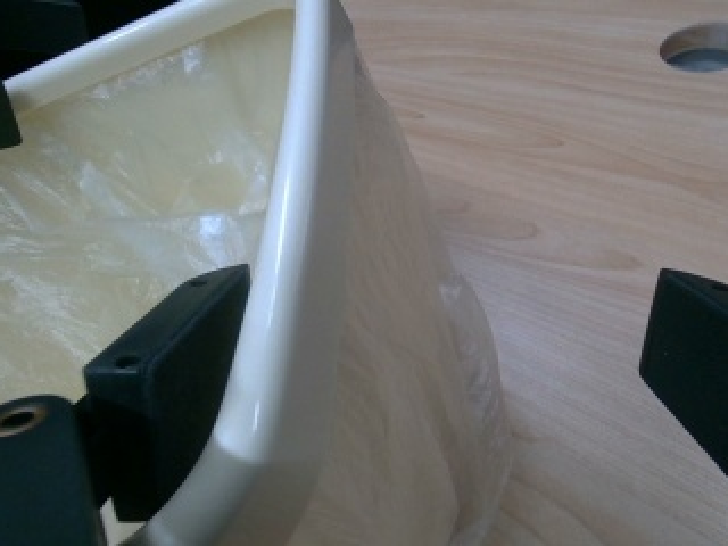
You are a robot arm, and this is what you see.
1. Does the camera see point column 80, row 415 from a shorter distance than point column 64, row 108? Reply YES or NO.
YES
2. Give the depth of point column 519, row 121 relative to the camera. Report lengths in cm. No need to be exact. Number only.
30
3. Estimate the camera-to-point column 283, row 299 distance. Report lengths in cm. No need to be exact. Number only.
7
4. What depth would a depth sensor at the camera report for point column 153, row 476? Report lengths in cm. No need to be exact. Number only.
7
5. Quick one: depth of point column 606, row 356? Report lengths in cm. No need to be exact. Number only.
20
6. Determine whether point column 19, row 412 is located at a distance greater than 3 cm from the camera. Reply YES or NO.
YES
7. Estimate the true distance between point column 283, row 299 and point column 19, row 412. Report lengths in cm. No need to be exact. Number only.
3
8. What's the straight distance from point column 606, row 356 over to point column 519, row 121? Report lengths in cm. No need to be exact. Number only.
16
